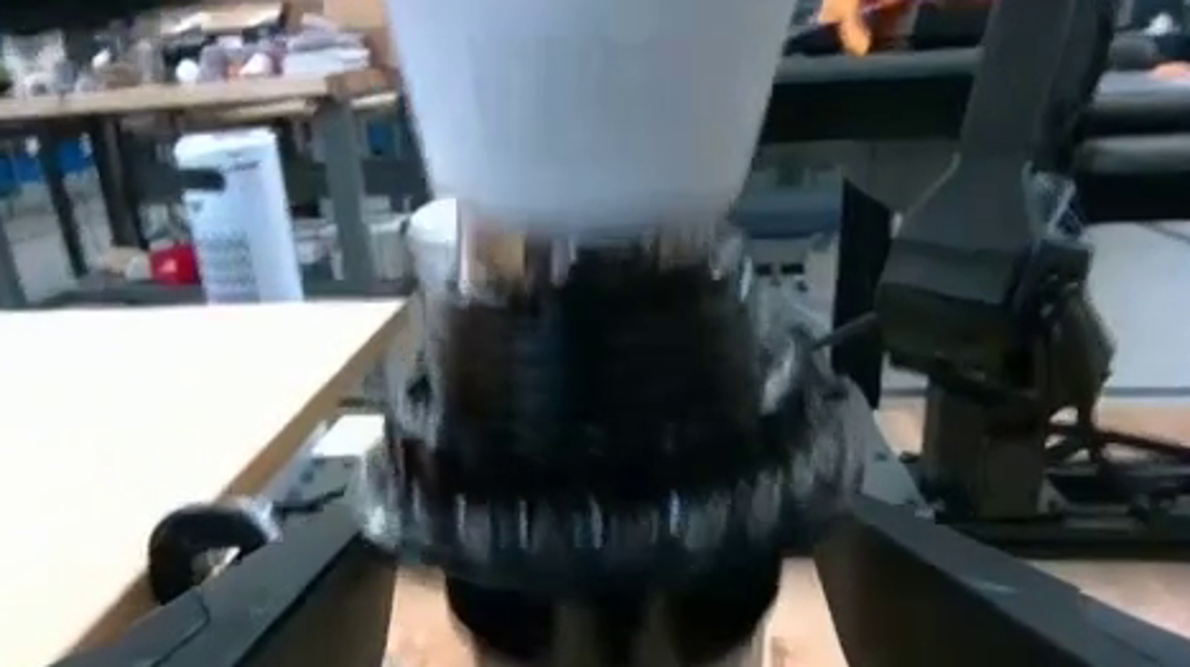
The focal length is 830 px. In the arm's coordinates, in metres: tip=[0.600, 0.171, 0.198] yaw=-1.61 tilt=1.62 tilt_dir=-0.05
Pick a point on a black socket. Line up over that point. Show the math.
Black socket: pixel (589, 446)
Where the gripper would land: below the picture
Gap right in the picture: about -0.003 m
Gap up in the picture: about -0.024 m, ignoring height (the point only appears above the landing spot because of the viewpoint)
Picture right, in the arm's axes = (cos(yaw), sin(yaw)) = (cos(-1.61), sin(-1.61)) = (-0.039, -0.999)
Picture up, in the arm's axes = (-sin(yaw), cos(yaw)) = (0.999, -0.039)
Move = gap right * picture right + gap up * picture up = -0.003 * (-0.039, -0.999) + (-0.024) * (0.999, -0.039) = (-0.024, 0.004) m
Goal = tip + move = (0.600, 0.171) + (-0.024, 0.004) = (0.576, 0.175) m
Distance to move = sqrt((-0.024)^2 + 0.004^2) = 0.024 m
Already lined up (within 0.02 m)? 0.024 >= 0.02, so no
